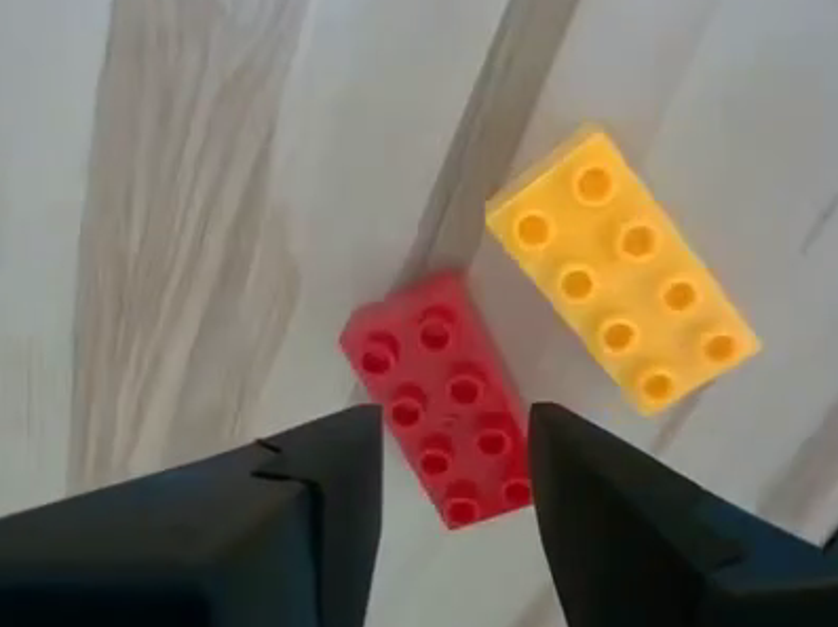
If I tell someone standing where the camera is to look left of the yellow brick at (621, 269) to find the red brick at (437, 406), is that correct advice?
Yes

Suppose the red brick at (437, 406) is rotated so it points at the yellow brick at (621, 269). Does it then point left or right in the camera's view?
Right

